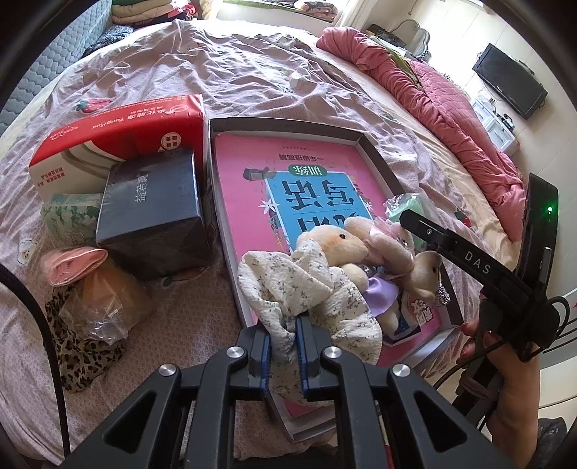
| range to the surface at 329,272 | 0.118 m. |
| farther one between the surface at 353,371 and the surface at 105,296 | The surface at 105,296. |
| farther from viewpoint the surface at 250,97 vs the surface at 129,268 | The surface at 250,97. |
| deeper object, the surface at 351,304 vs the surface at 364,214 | The surface at 364,214. |
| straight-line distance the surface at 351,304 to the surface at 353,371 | 0.057 m. |
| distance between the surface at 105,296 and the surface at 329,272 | 0.137 m. |
